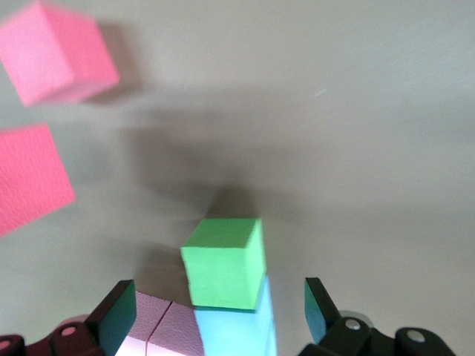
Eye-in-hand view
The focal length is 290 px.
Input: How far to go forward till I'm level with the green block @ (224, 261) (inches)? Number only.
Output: 3.0
